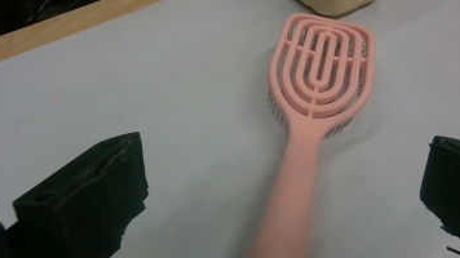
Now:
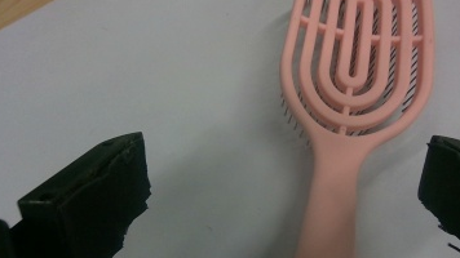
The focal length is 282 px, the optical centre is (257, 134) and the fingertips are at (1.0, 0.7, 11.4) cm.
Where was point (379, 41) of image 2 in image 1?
[338, 60]
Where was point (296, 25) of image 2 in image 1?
[281, 45]
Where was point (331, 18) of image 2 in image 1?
[306, 44]
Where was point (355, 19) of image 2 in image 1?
[323, 47]
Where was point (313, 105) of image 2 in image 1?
[290, 96]
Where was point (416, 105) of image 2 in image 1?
[361, 99]
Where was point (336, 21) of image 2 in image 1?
[310, 46]
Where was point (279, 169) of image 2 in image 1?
[263, 148]
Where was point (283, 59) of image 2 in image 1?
[271, 68]
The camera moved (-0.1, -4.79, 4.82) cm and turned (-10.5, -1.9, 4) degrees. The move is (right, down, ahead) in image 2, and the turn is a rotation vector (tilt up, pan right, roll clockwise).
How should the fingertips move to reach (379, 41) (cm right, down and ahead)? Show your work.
Match in image 1: (338, 60)
Lens distortion: small
Without the rotation = (338, 60) rotated by (10.5, 1.9, -4) degrees = (347, -6)
Disparity in y = -6 − 41 = -47 px
Pixels from centre = -6 − 134 = -140 px
Depth = (focal length × move down − pixels from centre × move ahead) / disparity = (282 × (-4.79) − (-140) × 4.82) / (-47) = (-1350.78 − (-674.8)) / (-47) = -675.98 / (-47) = 14.4 cm
Right of the camera = (x − centre x) × depth / focal length = (379 − 257) × 14.4 / 282 = 6.2 cm
Down from the camera = (y − centre y) × depth / focal length = (41 − 134) × 14.4 / 282 = -4.7 cm
Offset = (right, down, depth) − fingertips = (6.2, -4.7, 14.4) − (1.0, 0.7, 11.4) = (5.2, -5.4, 3.0) cm
Between the fingers? no
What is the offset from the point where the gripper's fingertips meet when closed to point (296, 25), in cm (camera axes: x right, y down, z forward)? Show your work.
Match in image 1: (281, 45)
Lens distortion: small
Without the rotation = (281, 45) rotated by (10.5, 1.9, -4) degrees = (284, -18)
Disparity in y = -18 − 25 = -43 px
Pixels from centre = -18 − 134 = -152 px
Depth = (focal length × move down − pixels from centre × move ahead) / disparity = (282 × (-4.79) − (-152) × 4.82) / (-43) = (-1350.78 − (-732.64)) / (-43) = -618.14 / (-43) = 14.4 cm
Right of the camera = (x − centre x) × depth / focal length = (296 − 257) × 14.4 / 282 = 2.0 cm
Down from the camera = (y − centre y) × depth / focal length = (25 − 134) × 14.4 / 282 = -5.6 cm
Offset = (right, down, depth) − fingertips = (2.0, -5.6, 14.4) − (1.0, 0.7, 11.4) = (1.0, -6.3, 3.0) cm
Between the fingers? no
